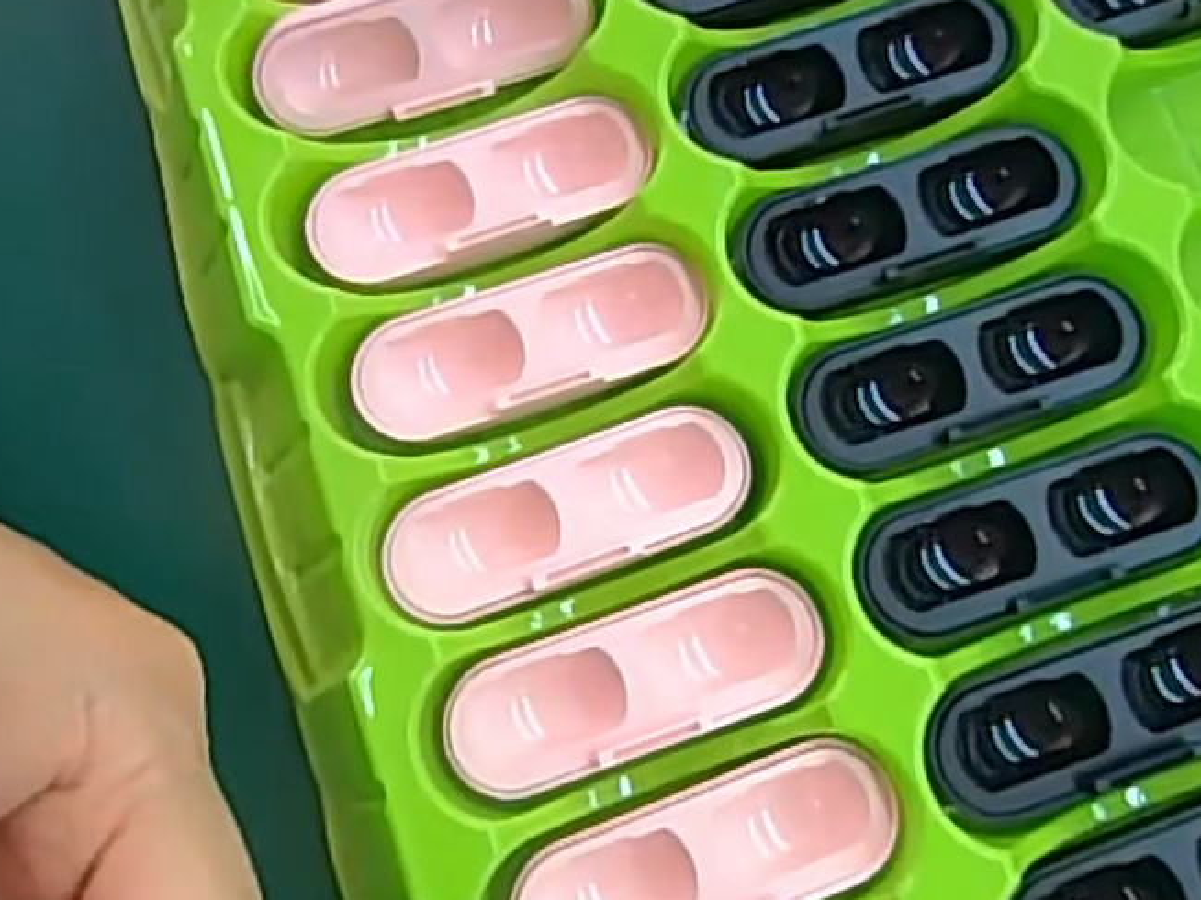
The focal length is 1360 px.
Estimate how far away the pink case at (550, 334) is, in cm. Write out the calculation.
Edge pixels: (352, 403), (704, 290)
Real span ≈ 6.8 cm
Apparent span = √((704 - 352)² + (403 - 290)²) = 370 px
Distance = focal length · real span / apparent span = 1360 · 6.8 / 370 = 25.0 cm
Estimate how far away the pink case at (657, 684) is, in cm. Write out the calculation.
Edge pixels: (445, 754), (822, 619)
Real span ≈ 6.8 cm
Apparent span = √((822 - 445)² + (754 - 619)²) = 400 px
Distance = focal length · real span / apparent span = 1360 · 6.8 / 400 = 23.1 cm
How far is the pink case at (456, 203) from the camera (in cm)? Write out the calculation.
Edge pixels: (307, 251), (646, 142)
Real span ≈ 6.7 cm
Apparent span = √((646 - 307)² + (251 - 142)²) = 356 px
Distance = focal length · real span / apparent span = 1360 · 6.7 / 356 = 25.6 cm
